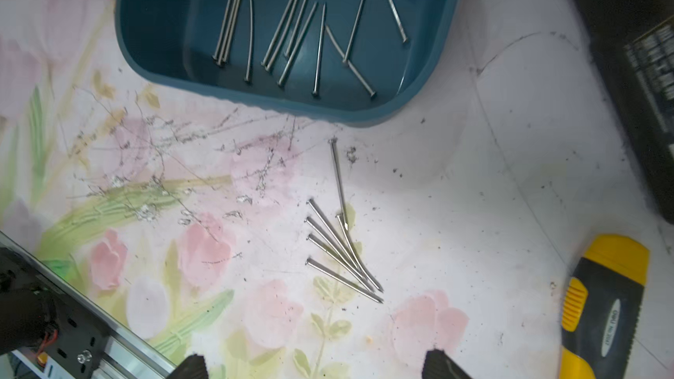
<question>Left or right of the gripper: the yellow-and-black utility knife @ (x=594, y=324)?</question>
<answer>right</answer>
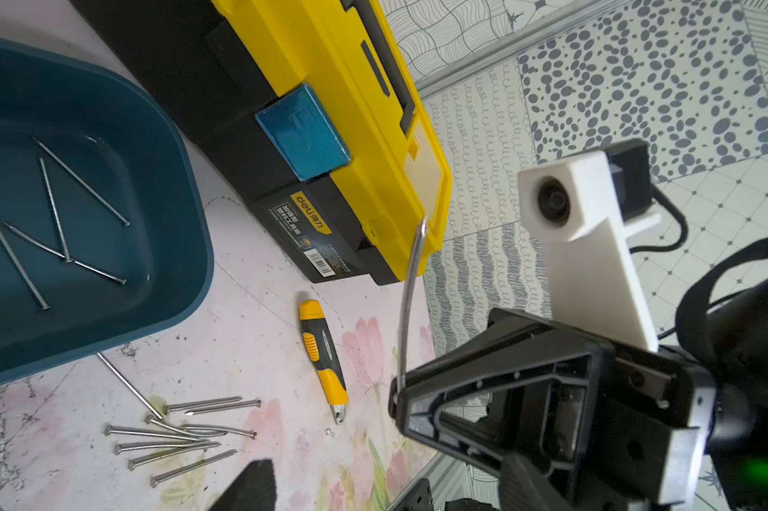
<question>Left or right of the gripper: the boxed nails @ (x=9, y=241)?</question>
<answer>left</answer>
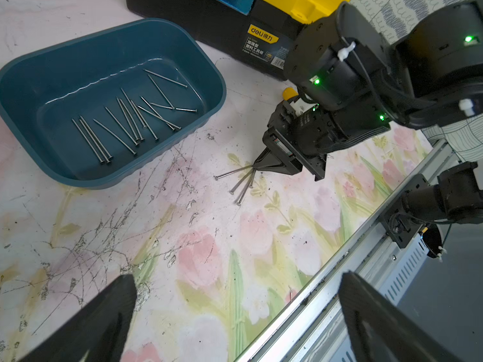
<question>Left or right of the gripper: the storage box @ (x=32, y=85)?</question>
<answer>left</answer>
